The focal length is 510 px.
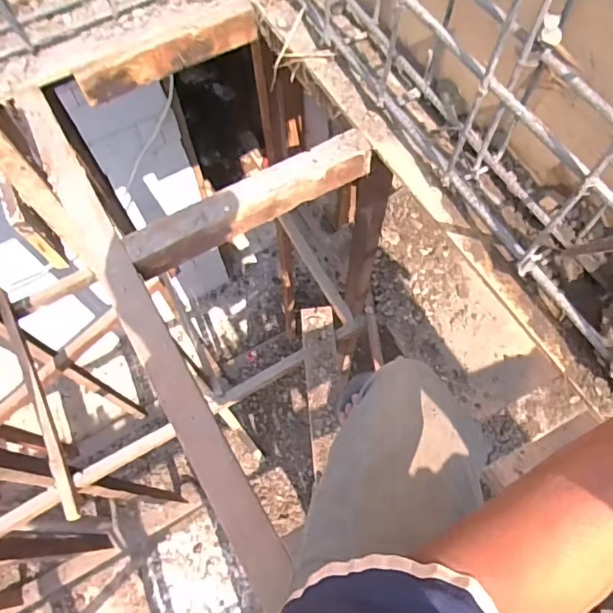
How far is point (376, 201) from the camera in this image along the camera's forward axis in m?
1.30

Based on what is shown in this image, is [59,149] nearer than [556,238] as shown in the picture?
No

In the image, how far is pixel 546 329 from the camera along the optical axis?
26.00 inches

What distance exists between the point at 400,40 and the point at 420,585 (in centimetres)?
80.6

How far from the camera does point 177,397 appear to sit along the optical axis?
2.123ft

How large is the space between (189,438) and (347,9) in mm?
737

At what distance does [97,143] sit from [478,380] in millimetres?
1777

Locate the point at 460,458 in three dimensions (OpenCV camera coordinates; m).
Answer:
(0.163, 0.161, 0.541)

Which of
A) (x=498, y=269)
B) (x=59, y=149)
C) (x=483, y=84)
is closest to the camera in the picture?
(x=483, y=84)

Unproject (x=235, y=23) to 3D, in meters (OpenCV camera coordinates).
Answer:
(-0.127, -0.507, 0.917)

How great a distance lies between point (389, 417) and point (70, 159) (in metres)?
0.61

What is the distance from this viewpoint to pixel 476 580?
11.04 inches

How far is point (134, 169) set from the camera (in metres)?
2.39

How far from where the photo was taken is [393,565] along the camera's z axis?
29.7 centimetres

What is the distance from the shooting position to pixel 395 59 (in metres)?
0.82

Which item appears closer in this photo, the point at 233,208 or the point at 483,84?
the point at 483,84

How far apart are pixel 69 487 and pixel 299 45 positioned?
1.54 m

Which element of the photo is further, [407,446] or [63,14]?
[63,14]

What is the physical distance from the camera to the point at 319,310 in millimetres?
1898

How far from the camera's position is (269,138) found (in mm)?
1850

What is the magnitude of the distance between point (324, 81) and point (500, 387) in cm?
120.5

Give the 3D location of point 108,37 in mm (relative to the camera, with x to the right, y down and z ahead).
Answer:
(-330, -449, 852)

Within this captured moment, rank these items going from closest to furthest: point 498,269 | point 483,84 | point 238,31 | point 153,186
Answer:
point 483,84, point 498,269, point 238,31, point 153,186
